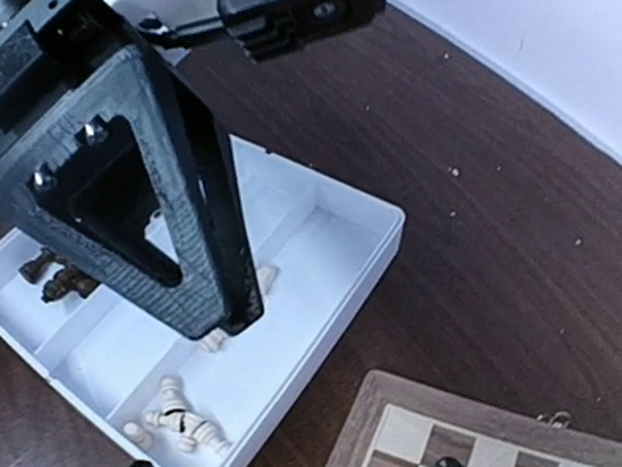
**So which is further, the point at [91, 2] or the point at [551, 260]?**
The point at [551, 260]

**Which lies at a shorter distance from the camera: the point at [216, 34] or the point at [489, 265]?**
The point at [216, 34]

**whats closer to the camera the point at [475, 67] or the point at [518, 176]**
The point at [518, 176]

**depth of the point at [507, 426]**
330 millimeters

